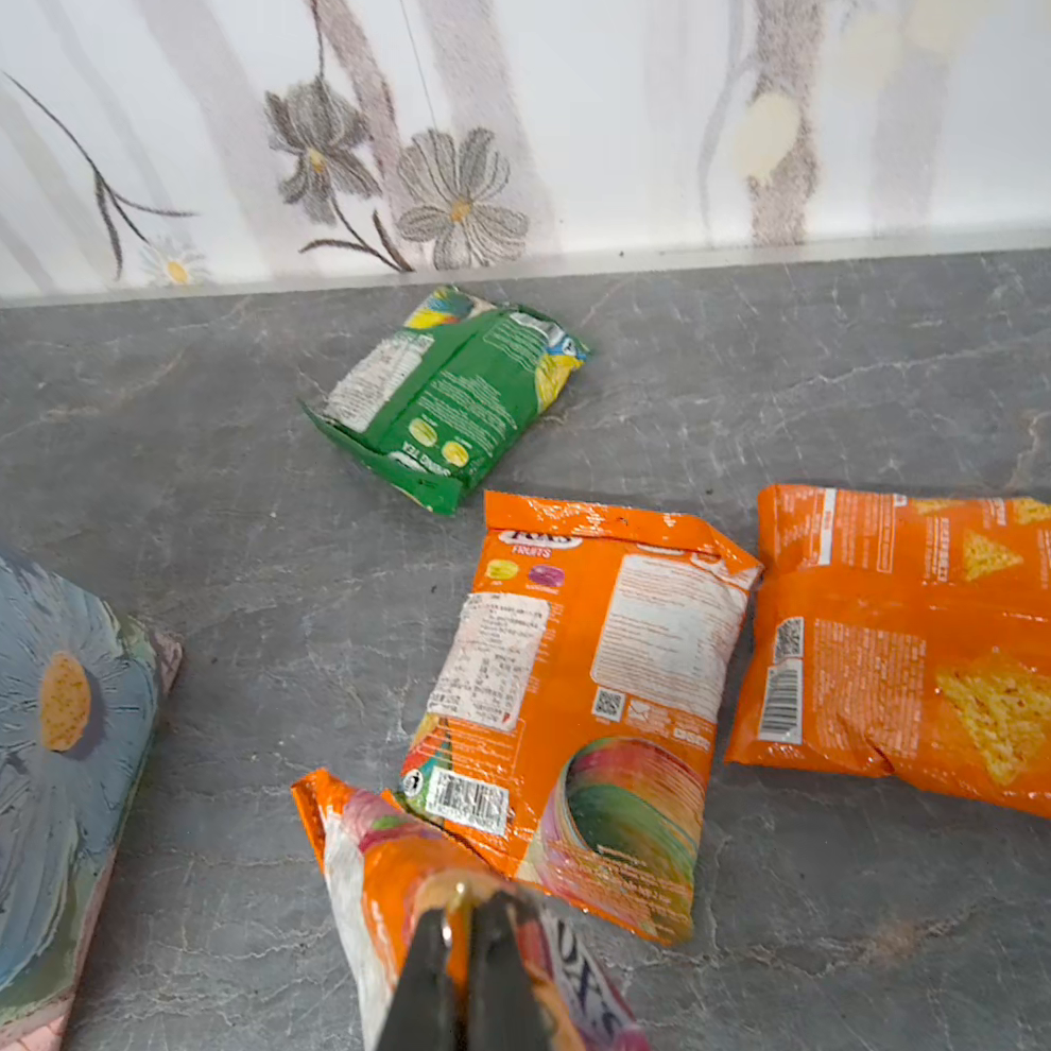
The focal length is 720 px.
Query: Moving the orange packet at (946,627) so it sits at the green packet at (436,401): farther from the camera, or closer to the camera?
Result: farther
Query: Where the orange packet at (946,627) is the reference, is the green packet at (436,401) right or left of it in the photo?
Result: left
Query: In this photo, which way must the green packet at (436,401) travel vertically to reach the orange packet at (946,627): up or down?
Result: down
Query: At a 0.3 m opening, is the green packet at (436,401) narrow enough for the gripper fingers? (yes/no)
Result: yes
